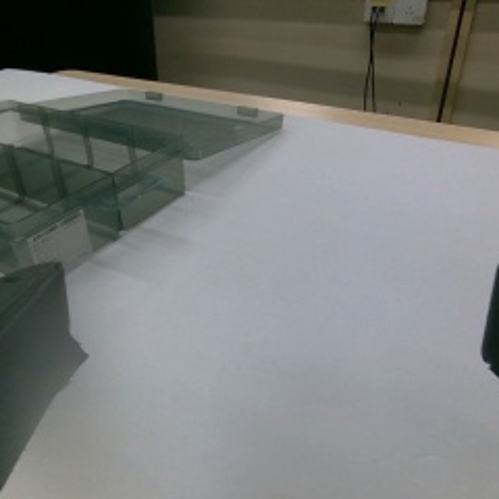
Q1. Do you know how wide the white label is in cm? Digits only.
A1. 3.2

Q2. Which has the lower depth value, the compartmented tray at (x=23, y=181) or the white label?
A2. white label

